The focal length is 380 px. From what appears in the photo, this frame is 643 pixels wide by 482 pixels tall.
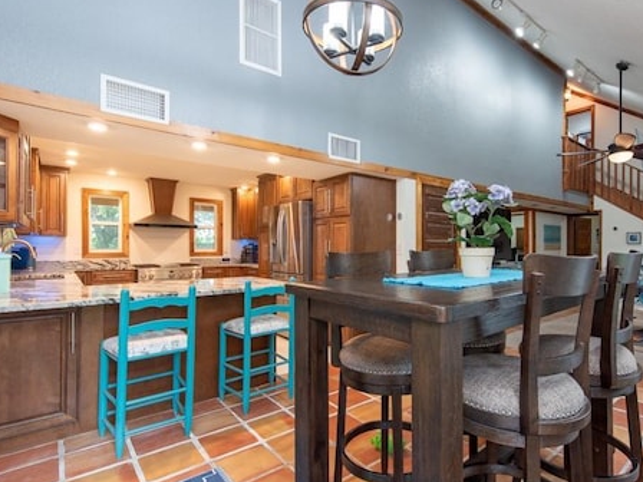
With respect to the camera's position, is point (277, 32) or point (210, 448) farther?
point (277, 32)

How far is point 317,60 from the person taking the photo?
4.05 metres

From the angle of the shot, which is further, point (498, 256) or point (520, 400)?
point (498, 256)

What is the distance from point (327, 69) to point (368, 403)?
331 centimetres

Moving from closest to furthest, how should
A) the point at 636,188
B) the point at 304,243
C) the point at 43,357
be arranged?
the point at 43,357, the point at 304,243, the point at 636,188

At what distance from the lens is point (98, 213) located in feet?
23.3

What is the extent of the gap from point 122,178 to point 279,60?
185 inches

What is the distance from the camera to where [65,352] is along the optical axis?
8.81ft

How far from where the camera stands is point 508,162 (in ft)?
20.0

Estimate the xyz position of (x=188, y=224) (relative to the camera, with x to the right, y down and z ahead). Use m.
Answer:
(-2.36, -0.30, 7.39)

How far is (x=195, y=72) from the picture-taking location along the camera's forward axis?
11.0ft

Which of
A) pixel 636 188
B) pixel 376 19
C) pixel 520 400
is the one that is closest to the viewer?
pixel 520 400

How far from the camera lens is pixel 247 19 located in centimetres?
363

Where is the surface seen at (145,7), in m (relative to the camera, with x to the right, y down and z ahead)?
(-1.32, -1.80, 3.17)

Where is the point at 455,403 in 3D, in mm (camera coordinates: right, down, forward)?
(371, 446, 997)

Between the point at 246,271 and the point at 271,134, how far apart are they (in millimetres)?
4479

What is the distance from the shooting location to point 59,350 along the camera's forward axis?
2677mm

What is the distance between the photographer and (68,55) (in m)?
2.89

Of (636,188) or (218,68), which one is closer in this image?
(218,68)

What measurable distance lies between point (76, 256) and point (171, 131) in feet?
15.4

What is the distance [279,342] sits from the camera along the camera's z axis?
15.6ft

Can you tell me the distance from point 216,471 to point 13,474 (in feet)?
3.53

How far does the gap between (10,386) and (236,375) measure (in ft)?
4.54
